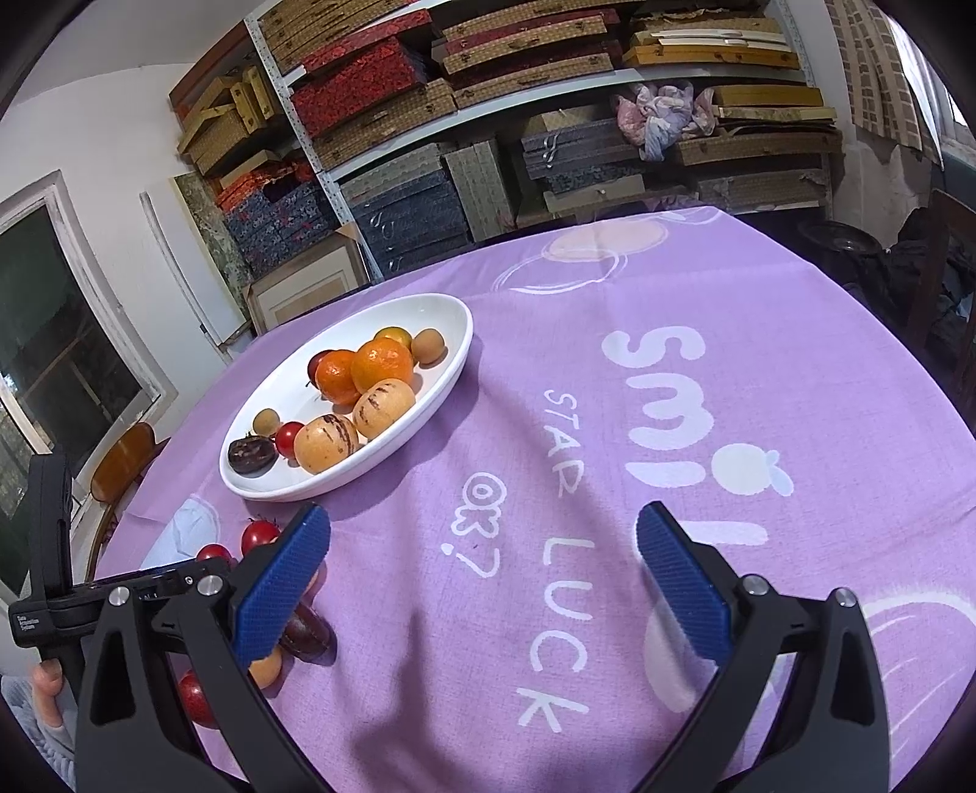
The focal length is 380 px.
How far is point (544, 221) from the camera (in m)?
1.180
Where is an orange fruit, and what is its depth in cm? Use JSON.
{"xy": [381, 359], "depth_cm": 26.1}
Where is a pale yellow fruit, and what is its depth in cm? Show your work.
Position in the image: (388, 400)
Edge pixels: (356, 428), (406, 384)
Apparent size = √((406 - 356)² + (428 - 384)²) = 67 px
Real size ≈ 4.2 cm
Distance from the camera = focal length × real size / apparent size = 380 × 4.2 / 67 = 23.8 cm
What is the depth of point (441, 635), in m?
0.142
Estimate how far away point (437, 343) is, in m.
0.296
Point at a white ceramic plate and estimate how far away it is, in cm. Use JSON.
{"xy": [282, 392], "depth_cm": 36.5}
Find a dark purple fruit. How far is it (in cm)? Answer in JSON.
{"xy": [306, 637], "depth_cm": 13.4}
